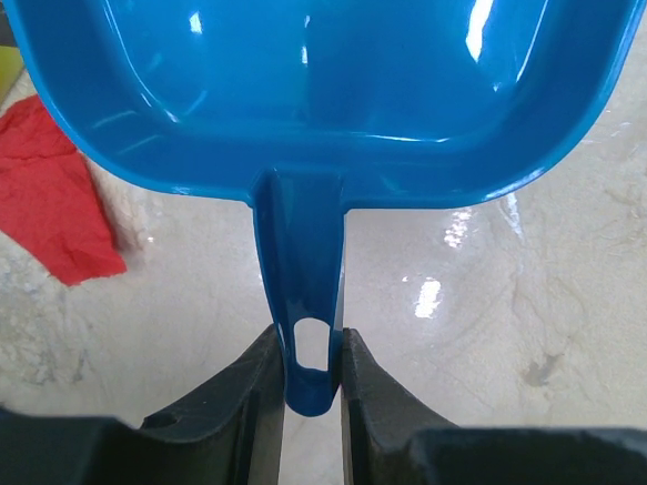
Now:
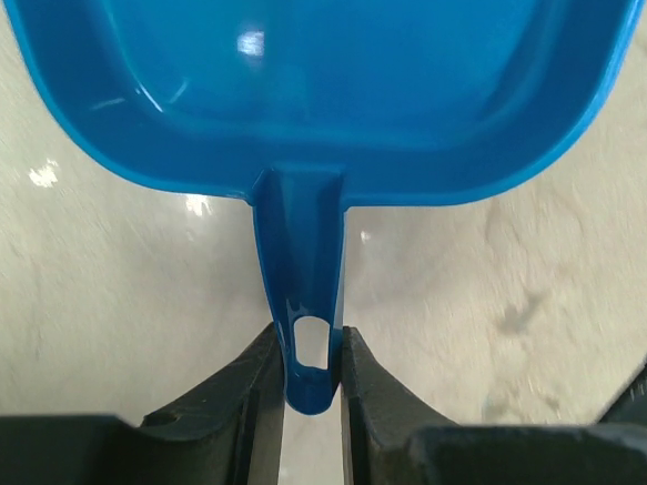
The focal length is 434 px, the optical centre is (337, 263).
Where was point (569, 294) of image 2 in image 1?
[579, 357]
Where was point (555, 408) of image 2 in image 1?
hidden
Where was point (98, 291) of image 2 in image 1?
[251, 325]
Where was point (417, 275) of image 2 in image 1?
[463, 333]
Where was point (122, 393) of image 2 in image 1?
hidden
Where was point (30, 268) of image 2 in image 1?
[215, 306]
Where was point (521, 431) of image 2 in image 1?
on the gripper
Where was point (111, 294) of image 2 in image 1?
[259, 328]
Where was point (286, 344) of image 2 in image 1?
on the gripper
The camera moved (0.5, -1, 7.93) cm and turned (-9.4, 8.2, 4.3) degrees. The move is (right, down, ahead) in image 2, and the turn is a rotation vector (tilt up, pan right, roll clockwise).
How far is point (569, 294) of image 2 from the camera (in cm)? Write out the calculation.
In image 1: (579, 357)
Lens distortion: small
Corrected for the turn = (579, 357) rotated by (9.4, -8.2, -4.3) degrees = (503, 266)
Disparity in x = 503 - 569 = -66 px
Pixels from centre = 503 - 337 = 166 px
Depth = (focal length * move right - pixels from centre * move ahead) / disparity = (434 * 0.5 - 166 * 7.93) / (-66) = (217 - 1316.38) / (-66) = -1099.38 / (-66) = 16.7 cm
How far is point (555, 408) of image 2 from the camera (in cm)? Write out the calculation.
In image 1: hidden, so can't triangulate
Depth by eye: about 20.4 cm
